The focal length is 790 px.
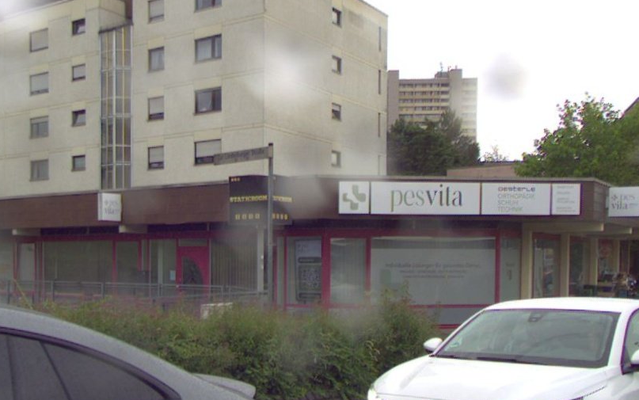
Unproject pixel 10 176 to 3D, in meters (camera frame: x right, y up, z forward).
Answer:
(-20.60, 1.69, 50.36)

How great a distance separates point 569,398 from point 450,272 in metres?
17.7

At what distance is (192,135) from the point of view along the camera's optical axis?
43.3 metres

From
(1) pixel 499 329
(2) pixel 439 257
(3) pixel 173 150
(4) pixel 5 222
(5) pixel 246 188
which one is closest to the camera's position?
(1) pixel 499 329

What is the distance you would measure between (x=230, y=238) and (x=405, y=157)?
46988mm

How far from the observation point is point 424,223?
74.5 feet

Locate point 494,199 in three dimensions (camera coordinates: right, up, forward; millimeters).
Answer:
(4455, -34, 21955)

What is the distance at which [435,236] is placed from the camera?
23.0 meters

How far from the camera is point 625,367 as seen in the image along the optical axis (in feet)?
19.5

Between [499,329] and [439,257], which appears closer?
[499,329]

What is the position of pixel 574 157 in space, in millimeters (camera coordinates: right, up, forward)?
(13549, 2074, 46805)

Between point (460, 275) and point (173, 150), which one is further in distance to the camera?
point (173, 150)

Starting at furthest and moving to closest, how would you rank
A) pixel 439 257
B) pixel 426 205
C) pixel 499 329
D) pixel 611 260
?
1. pixel 611 260
2. pixel 439 257
3. pixel 426 205
4. pixel 499 329

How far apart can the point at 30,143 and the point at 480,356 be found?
47.9 m

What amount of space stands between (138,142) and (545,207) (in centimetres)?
2823

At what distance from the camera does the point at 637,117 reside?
47.1 meters

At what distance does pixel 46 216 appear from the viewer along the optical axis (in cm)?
2550

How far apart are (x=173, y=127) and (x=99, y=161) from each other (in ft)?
19.4

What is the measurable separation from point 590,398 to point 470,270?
1788 centimetres

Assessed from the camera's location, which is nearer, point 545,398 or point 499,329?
point 545,398

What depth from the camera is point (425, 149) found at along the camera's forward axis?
7040 cm

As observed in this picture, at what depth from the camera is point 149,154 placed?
4479 cm

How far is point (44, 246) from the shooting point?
89.5ft
